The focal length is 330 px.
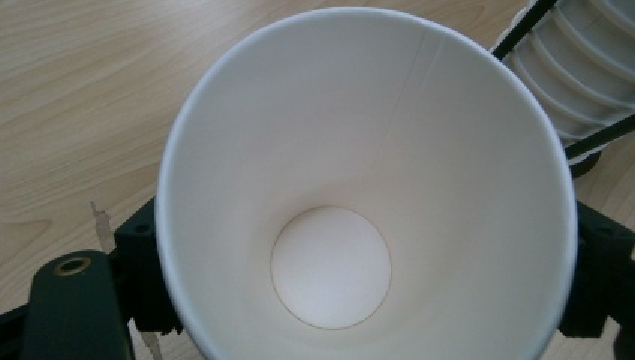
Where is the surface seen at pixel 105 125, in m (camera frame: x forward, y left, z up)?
(0.182, 0.120, 0.031)

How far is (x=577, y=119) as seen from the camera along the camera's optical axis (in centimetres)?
15.8

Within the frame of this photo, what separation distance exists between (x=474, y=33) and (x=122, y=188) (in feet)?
0.916

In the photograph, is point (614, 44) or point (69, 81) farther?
point (69, 81)

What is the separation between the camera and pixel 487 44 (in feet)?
0.861

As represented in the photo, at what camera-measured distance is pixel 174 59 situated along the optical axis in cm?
20.9

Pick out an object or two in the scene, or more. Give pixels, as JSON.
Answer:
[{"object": "cup", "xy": [366, 195]}]

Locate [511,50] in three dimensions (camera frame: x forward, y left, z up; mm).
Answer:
(171, -103, 69)

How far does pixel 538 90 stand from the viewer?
16.2 cm

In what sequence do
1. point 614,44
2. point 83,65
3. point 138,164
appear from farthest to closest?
point 83,65 → point 138,164 → point 614,44

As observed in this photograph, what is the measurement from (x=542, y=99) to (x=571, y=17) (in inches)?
1.48

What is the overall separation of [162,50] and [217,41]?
36 mm

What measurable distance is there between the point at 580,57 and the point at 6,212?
0.898 ft

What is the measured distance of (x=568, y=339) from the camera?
168 millimetres

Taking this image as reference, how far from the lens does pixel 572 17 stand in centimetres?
13.9

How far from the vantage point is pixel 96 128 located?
0.180m

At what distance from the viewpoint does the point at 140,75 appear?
200mm
